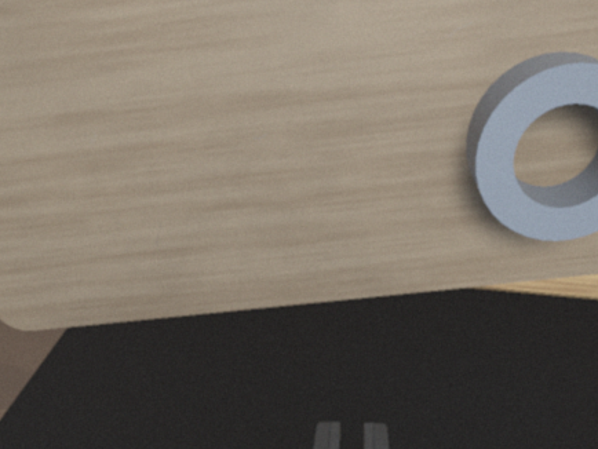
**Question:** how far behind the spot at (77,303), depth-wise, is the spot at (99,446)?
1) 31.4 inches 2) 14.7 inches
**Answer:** 2

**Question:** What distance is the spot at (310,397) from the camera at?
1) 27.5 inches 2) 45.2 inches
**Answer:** 1

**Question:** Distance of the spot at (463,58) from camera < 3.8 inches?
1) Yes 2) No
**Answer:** 2

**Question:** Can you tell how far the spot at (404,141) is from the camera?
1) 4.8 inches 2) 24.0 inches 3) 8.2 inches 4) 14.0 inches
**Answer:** 3

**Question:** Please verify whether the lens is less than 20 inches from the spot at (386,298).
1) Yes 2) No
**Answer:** 2

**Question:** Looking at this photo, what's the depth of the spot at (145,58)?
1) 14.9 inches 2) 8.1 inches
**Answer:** 2

